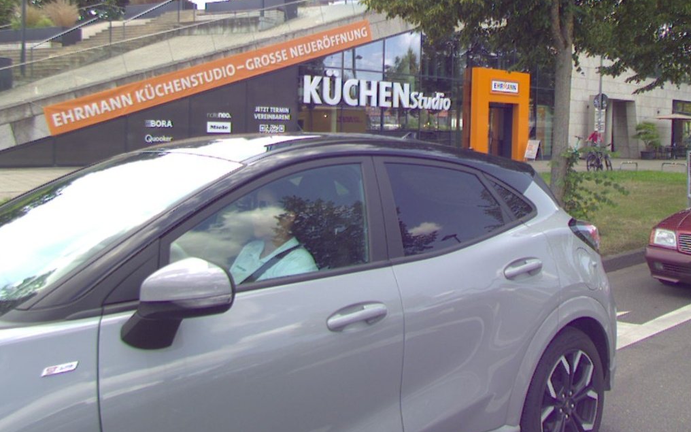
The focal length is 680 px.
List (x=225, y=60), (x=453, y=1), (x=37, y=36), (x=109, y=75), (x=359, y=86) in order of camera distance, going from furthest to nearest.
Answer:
(x=37, y=36) > (x=359, y=86) > (x=225, y=60) > (x=109, y=75) > (x=453, y=1)

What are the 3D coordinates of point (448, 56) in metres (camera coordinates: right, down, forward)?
(7.53, -11.14, 48.26)

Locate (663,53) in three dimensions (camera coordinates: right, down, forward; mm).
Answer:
(9244, -4533, 19025)

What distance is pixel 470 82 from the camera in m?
29.2

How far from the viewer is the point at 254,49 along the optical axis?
22.1m

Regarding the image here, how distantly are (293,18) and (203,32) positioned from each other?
3528mm

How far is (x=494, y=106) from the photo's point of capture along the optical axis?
32008mm

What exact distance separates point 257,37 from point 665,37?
1303 cm

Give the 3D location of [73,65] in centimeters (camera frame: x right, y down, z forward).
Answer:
(-906, -482, 2231)

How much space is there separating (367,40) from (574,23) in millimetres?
14153

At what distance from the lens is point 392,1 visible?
9.52m

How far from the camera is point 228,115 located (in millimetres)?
21789

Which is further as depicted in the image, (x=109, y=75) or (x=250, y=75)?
(x=250, y=75)

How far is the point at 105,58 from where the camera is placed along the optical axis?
2328cm

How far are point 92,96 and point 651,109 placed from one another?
113 feet

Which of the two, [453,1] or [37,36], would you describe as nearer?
[453,1]

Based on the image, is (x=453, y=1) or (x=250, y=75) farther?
(x=250, y=75)

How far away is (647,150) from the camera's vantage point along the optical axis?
129 feet

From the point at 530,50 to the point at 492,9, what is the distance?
1.11 meters

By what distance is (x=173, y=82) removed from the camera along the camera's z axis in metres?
20.5

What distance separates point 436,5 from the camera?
9459 mm

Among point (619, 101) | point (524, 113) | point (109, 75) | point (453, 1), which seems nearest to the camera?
point (453, 1)

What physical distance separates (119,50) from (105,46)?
0.63 meters
